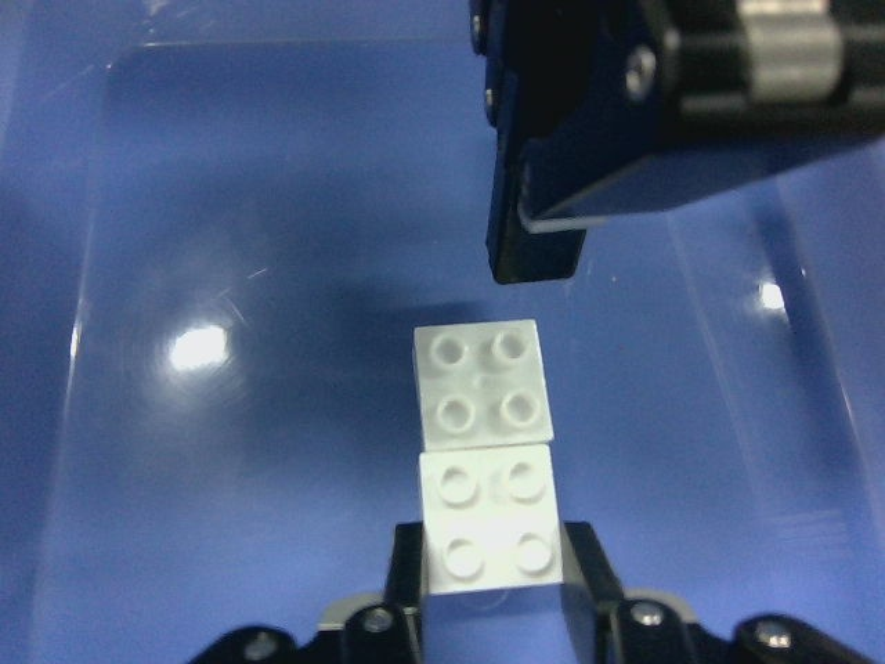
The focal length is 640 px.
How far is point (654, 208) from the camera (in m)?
0.103
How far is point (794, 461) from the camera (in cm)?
17.8
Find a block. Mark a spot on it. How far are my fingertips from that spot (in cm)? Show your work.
Where the fingertips would meet: at (492, 563), depth: about 16.0 cm
Block: at (477, 370), depth: about 16.1 cm
Forward = object depth - fingertip depth = 16.1 - 16.0 = 0.1 cm
Right of the fingertips: about -0.4 cm
Down from the fingertips: about -4.8 cm
Distance = sqrt(forward^2 + right^2 + down^2) = sqrt(0.1^2 + (-0.4)^2 + (-4.8)^2) = 4.8 cm
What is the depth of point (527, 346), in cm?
16.3
